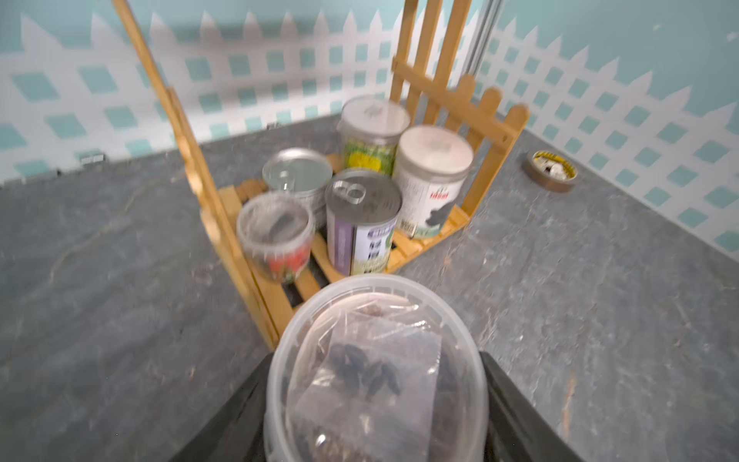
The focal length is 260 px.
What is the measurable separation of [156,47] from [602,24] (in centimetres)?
76.8

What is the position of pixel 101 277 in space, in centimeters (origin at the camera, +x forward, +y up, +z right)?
(27.0, -5.3, -28.5)

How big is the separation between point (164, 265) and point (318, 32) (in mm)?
430

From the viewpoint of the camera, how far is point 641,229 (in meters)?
0.43

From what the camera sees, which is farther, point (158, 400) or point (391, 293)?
point (158, 400)

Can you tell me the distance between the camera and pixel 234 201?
33.2 cm

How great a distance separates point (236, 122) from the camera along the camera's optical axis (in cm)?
48.0

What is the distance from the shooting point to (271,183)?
0.27 m

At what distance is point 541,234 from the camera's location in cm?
39.4

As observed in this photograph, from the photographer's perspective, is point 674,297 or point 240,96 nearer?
point 674,297

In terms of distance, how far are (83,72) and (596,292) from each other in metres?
0.72

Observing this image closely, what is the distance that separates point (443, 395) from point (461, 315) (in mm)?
231

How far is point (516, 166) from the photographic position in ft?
1.65

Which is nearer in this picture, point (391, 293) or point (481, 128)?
point (391, 293)

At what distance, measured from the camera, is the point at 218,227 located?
12.8 centimetres

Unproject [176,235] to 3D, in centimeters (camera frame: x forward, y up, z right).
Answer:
(31.3, -1.4, -23.9)

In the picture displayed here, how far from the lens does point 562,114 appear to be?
60.4cm

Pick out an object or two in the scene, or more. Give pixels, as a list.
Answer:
- clear lidded cup (376, 372)
